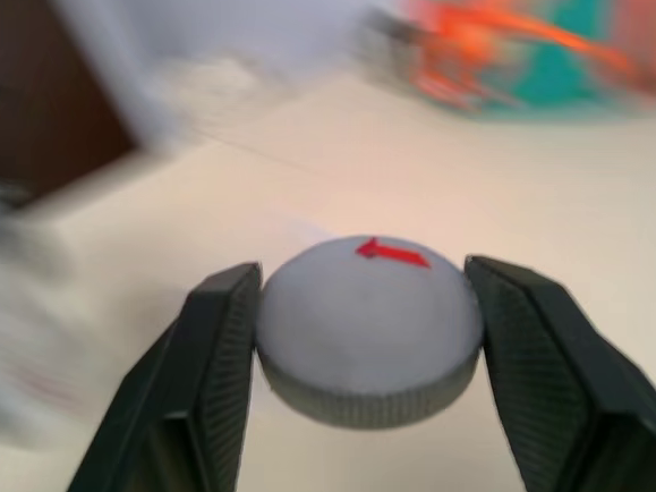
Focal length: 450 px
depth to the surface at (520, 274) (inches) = 3.2
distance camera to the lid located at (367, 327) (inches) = 3.3
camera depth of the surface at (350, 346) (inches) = 3.2
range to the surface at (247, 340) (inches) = 3.3
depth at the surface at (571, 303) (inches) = 2.8
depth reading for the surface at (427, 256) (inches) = 3.9
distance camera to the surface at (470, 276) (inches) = 3.8
